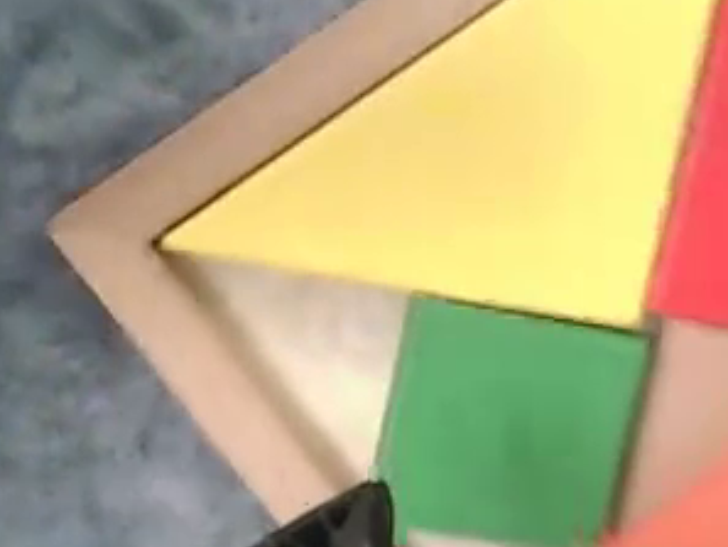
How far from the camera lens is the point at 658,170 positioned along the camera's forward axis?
0.16 m

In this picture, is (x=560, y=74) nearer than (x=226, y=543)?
Yes

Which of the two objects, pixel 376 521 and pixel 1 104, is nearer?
pixel 376 521

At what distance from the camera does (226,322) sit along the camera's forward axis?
0.17 m

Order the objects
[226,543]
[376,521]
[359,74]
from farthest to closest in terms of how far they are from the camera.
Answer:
[226,543] → [359,74] → [376,521]

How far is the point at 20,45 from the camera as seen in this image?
16.0 cm

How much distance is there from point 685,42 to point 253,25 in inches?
2.38

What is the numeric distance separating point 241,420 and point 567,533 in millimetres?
52

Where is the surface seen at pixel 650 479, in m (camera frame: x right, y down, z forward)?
(0.044, 0.031, 0.166)

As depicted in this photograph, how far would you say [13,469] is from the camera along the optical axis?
0.17 metres

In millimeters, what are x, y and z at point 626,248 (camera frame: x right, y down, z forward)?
(38, -4, 158)

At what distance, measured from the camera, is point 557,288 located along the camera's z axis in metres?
0.16

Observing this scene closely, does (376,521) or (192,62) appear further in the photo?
(192,62)

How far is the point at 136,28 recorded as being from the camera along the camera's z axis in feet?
0.53

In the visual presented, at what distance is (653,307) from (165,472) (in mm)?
77

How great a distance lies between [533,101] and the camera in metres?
0.15

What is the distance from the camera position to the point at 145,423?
0.17 m

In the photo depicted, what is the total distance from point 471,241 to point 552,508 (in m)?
0.04

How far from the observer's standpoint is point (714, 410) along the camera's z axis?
165 mm

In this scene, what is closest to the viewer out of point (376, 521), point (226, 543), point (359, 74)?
point (376, 521)

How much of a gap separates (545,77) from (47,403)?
0.09m

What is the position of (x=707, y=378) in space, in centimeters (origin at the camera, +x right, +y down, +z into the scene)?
(5.2, 1.6, 16.4)

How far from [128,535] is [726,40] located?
115 mm
